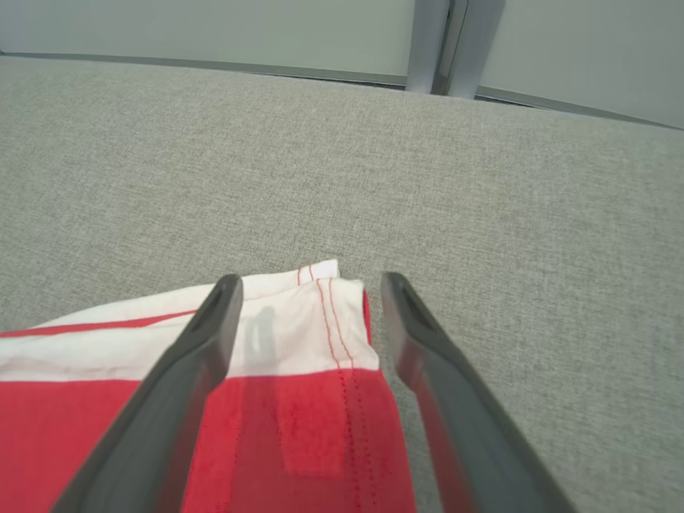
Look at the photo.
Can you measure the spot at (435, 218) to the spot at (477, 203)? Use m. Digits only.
0.023

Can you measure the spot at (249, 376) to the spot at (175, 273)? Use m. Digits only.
0.068

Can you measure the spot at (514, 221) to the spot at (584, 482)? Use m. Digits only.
0.106

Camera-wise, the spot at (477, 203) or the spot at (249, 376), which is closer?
spot at (249, 376)

